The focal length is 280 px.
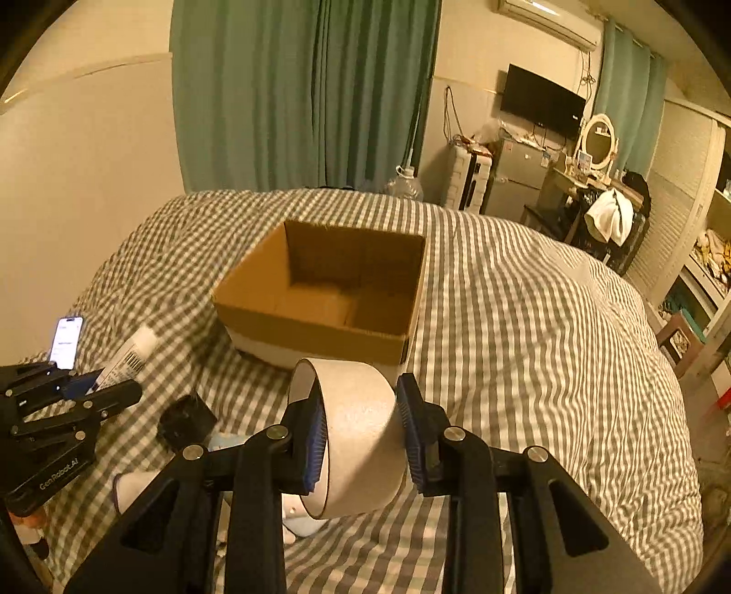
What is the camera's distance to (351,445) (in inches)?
3.44

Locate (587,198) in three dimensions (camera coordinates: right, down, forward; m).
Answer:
(1.268, -0.586, 1.074)

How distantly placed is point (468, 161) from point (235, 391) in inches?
72.71

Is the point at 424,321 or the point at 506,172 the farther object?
the point at 506,172

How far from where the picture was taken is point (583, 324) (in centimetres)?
31.8

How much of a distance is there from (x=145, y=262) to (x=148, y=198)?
27.2 cm

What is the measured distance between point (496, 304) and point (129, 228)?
2.724 ft

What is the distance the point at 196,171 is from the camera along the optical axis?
29.06 inches

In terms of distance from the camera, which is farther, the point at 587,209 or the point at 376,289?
the point at 587,209

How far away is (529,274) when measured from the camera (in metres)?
0.423

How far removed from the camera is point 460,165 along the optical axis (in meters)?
1.594

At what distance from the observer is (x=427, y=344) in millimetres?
368

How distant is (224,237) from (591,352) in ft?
2.142

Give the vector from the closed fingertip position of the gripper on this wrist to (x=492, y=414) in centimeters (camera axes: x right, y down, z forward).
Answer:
(13.4, 7.6, 11.5)

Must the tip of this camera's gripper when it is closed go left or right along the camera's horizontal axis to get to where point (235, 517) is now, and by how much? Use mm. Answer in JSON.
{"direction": "left", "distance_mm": 28}

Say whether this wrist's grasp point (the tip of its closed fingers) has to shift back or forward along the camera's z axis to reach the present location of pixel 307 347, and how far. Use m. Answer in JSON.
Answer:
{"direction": "forward", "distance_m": 0.147}

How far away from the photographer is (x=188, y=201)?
0.595m

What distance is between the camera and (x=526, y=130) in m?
1.640

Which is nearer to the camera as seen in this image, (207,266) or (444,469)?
(444,469)

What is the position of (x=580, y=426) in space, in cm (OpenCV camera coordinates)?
(27.0, 15.1, 23.6)

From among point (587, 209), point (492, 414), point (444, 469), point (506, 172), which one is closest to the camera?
point (444, 469)

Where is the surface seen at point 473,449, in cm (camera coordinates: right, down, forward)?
(3.2, 4.1, 6.5)

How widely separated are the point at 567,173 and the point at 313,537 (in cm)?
230.2

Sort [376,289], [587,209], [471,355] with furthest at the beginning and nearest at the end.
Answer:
[587,209]
[376,289]
[471,355]

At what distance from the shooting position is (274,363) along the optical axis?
316mm

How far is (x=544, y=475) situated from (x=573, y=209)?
1.899 metres

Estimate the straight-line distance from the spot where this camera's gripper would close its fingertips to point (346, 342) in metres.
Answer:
0.129
